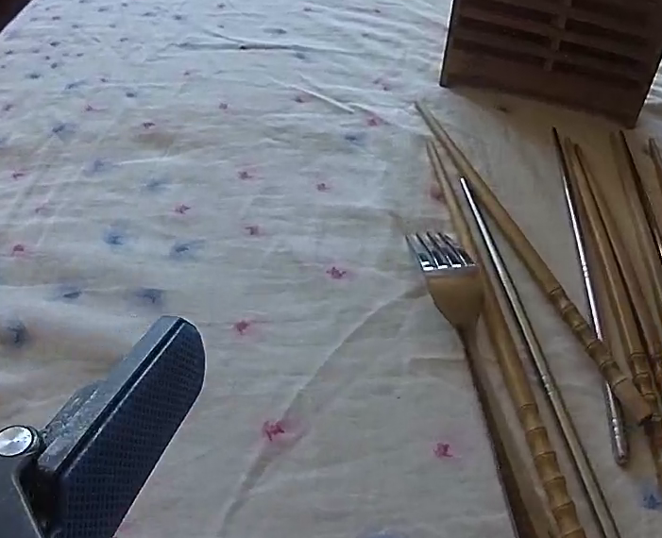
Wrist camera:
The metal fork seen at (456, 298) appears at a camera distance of 23.0 centimetres.
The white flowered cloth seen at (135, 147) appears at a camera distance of 29.5 centimetres.
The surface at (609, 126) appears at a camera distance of 34.8 centimetres.
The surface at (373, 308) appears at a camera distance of 23.6 centimetres.
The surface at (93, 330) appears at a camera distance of 21.6 centimetres.
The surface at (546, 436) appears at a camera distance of 19.4 centimetres.
